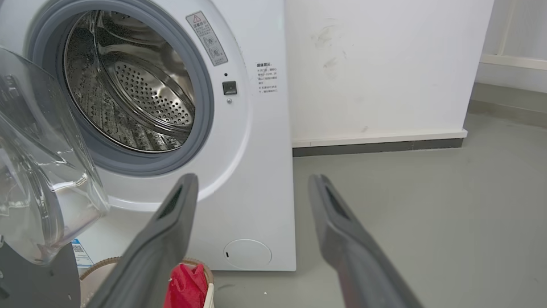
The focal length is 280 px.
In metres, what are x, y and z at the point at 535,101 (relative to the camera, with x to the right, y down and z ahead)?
(1.181, -0.236, 1.348)

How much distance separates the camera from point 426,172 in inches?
40.49

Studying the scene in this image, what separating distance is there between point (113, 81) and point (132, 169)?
16.85 inches

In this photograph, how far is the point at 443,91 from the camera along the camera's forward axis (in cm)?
105.1

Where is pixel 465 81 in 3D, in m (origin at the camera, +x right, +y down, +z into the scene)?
(0.659, -0.250, 1.035)

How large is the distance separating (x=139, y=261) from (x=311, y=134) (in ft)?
3.56

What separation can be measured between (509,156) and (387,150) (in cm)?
41.2

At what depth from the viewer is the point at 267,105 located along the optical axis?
0.46 m

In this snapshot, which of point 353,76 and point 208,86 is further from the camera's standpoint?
point 353,76

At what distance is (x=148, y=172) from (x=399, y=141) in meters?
0.94

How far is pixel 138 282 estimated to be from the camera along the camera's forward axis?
6.6 cm

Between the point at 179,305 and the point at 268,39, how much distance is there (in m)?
0.49

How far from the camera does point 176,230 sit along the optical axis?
84mm

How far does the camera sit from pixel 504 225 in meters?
0.79

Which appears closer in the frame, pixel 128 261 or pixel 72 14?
pixel 128 261

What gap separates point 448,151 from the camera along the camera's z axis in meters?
1.14

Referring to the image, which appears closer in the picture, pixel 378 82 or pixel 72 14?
pixel 72 14

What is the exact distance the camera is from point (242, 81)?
0.46 metres

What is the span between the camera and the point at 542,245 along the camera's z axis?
0.73m

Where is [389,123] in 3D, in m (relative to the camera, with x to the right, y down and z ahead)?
(0.432, -0.113, 1.110)

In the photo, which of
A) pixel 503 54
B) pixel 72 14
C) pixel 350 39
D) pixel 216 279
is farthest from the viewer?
pixel 503 54

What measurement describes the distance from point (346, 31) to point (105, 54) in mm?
752

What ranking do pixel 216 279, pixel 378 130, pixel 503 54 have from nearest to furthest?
pixel 216 279, pixel 378 130, pixel 503 54
